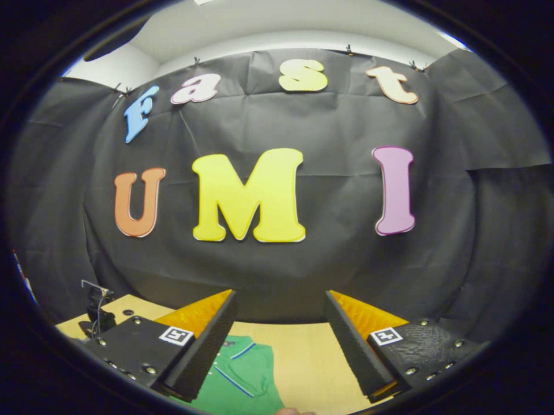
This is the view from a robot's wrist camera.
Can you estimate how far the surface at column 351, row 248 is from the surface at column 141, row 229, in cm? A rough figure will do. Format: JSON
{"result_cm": 74}

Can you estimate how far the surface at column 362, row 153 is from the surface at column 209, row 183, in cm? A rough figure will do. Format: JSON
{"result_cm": 51}

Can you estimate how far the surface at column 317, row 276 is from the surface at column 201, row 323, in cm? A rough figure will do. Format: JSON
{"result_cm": 48}

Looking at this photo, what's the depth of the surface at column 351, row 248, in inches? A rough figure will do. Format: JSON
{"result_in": 20}

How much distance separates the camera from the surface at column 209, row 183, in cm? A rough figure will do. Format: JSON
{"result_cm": 57}

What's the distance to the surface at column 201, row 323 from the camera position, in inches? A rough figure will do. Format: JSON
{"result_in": 3}

